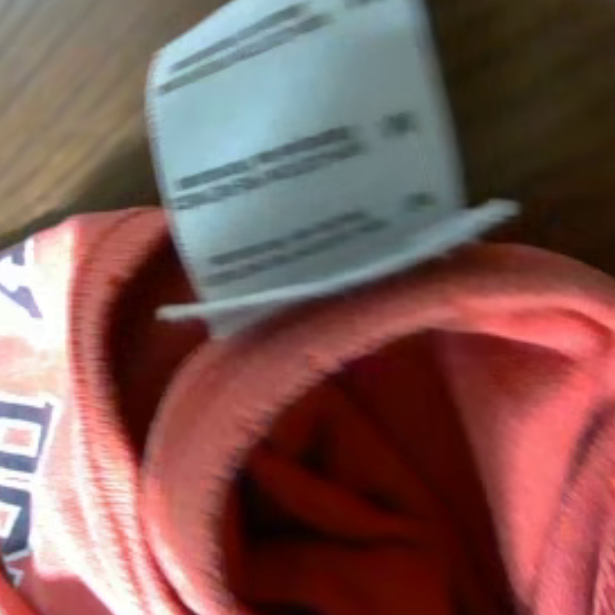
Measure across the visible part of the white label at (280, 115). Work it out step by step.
True size: about 3.6 cm
Edge pixels: (236, 0), (347, 288)
Size in the image = sqrt((347 - 236)^2 + (288 - 0)^2) = 309 px
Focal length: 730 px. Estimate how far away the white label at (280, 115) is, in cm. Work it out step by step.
Depth = focal length * true size / size in the image = 730 * 3.6 / 309 = 8.5 cm
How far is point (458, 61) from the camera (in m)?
0.081
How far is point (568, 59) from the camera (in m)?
0.074
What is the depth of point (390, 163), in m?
0.080
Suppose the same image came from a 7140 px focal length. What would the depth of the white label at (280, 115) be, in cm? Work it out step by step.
Depth = focal length * true size / size in the image = 7140 * 3.6 / 309 = 83.2 cm
